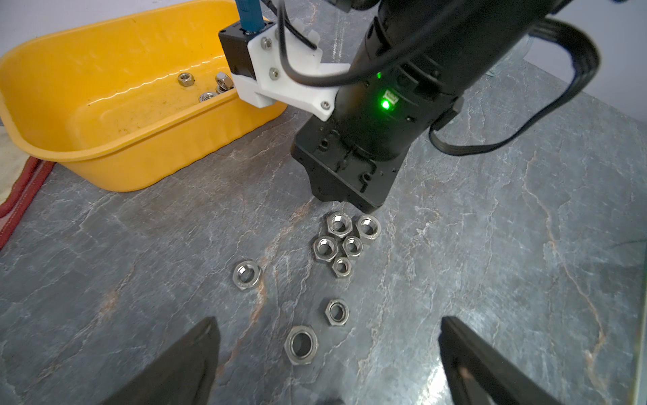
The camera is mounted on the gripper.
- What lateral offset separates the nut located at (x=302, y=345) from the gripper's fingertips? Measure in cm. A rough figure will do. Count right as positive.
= -2
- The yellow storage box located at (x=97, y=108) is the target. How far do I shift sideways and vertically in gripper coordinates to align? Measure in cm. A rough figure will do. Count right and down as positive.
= [-26, -6]
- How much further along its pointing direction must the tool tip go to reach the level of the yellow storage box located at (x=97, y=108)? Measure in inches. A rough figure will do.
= 8
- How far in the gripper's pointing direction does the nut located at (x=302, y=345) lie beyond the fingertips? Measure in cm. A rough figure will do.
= 5
